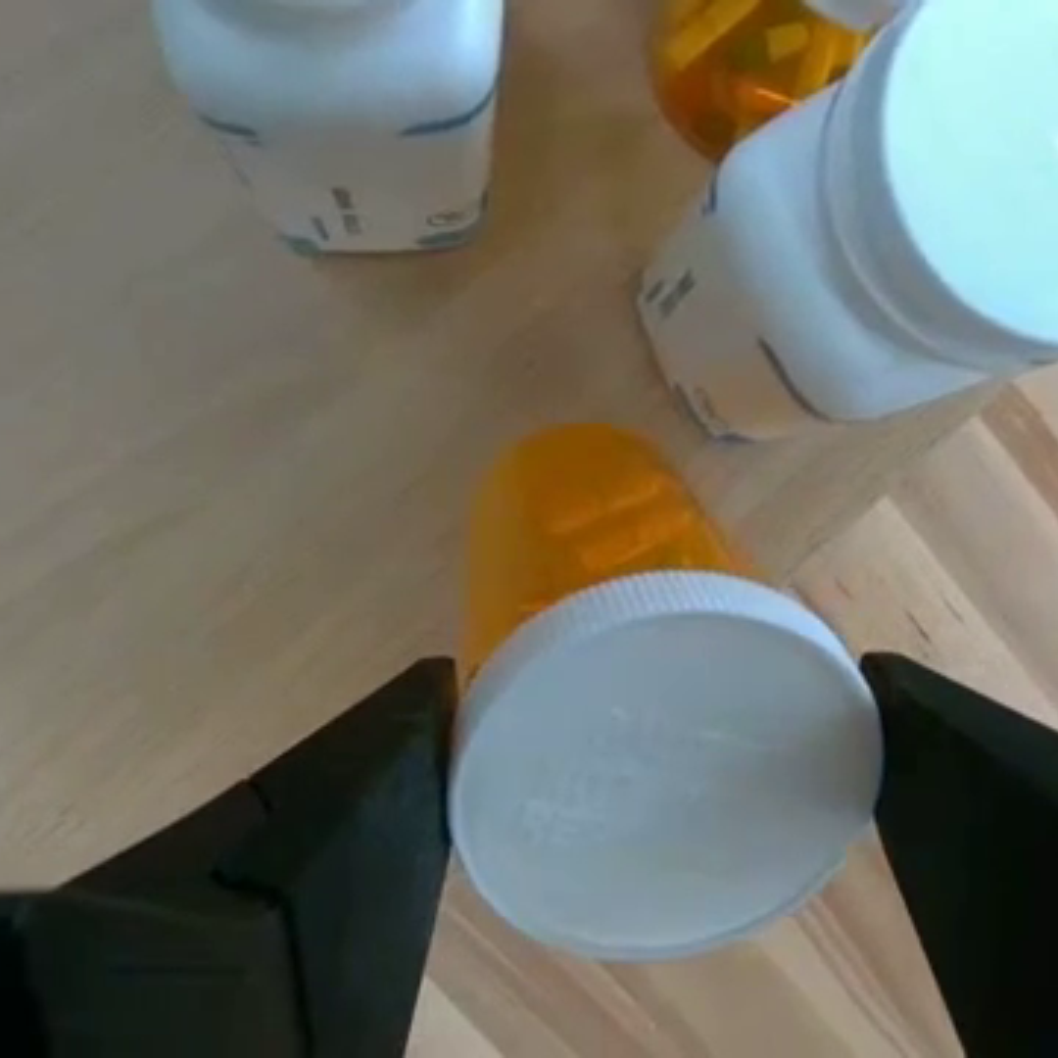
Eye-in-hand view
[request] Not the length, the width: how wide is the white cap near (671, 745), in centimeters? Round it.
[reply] approx. 4 cm
